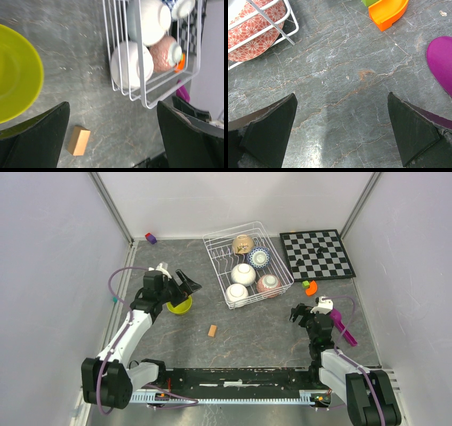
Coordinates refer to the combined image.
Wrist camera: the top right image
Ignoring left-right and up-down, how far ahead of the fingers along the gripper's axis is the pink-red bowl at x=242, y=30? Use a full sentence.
The remaining forward travel before the fingers are even with the pink-red bowl at x=242, y=30 is 0.079 metres.
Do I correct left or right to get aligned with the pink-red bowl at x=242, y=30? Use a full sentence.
With respect to the fingers, the pink-red bowl at x=242, y=30 is located on the left.
